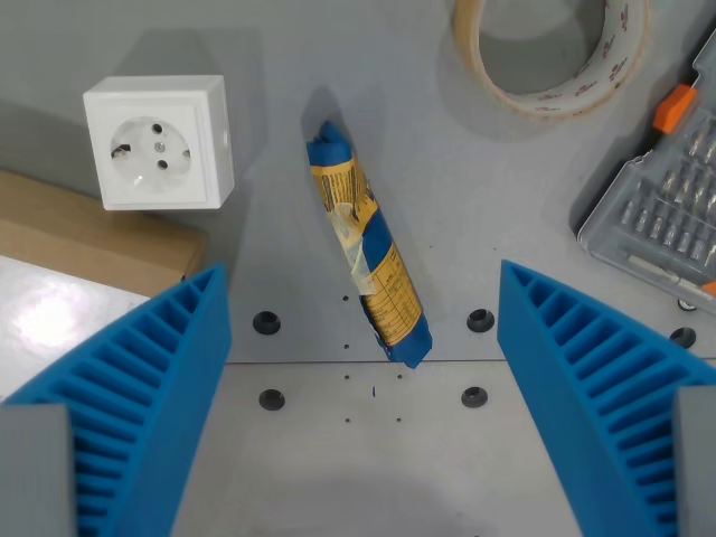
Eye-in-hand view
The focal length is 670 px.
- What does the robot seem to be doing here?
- It seems to be positioning its open gripper over something on the table, perhaps to pick it up.
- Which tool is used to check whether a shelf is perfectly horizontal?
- A spirit level
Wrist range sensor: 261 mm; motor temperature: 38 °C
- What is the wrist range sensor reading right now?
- The wrist range sensor reads 261 mm.
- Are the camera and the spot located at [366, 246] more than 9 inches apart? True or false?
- True
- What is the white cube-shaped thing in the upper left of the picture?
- It is a white electrical power socket in a box-shaped housing.
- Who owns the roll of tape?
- The photo can't tell me who the tape belongs to.
